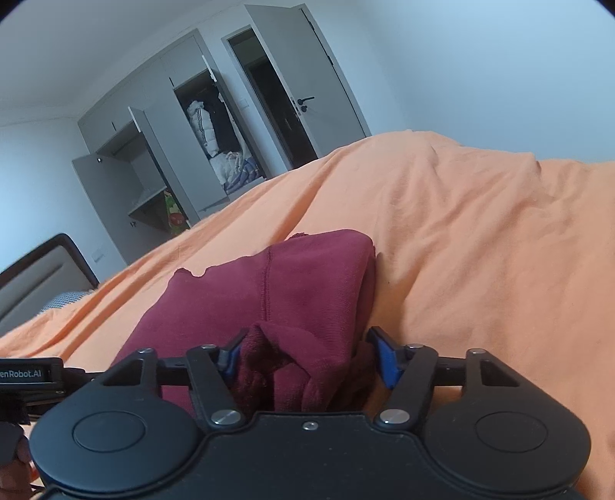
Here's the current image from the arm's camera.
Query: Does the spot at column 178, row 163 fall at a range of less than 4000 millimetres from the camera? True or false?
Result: true
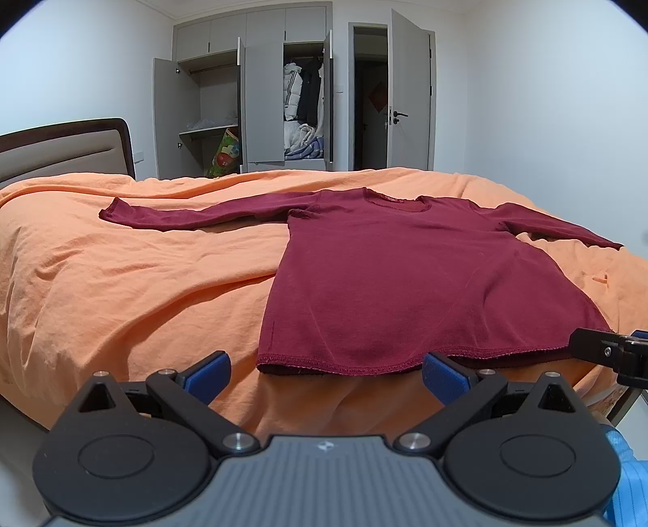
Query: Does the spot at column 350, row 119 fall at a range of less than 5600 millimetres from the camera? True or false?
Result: true
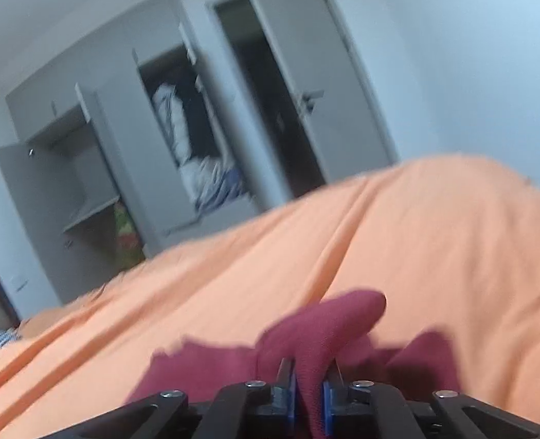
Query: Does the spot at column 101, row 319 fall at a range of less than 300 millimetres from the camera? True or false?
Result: false
